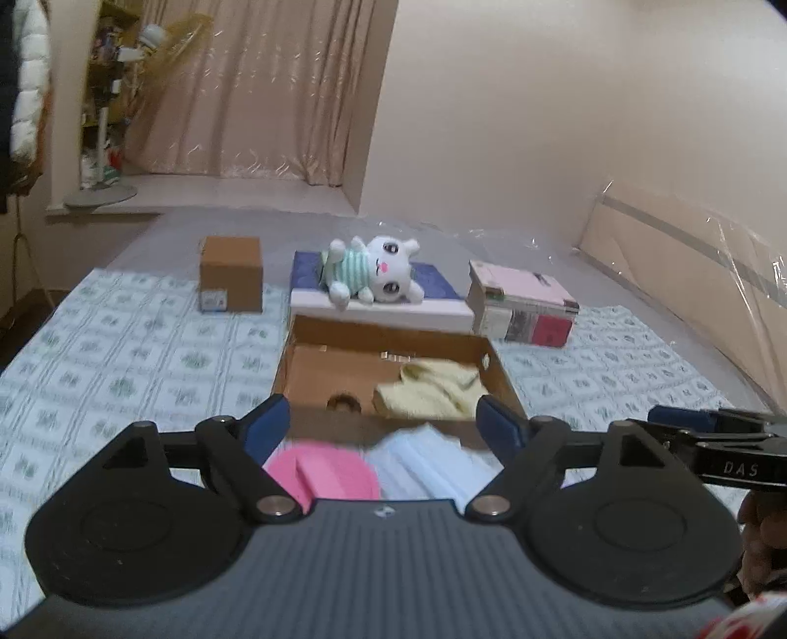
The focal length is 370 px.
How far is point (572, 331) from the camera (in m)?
0.855
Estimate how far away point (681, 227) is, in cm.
117.1
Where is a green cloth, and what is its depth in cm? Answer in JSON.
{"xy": [350, 271], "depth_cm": 65.1}
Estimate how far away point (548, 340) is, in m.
0.764
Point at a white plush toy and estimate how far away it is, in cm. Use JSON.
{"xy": [375, 271], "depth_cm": 65.5}
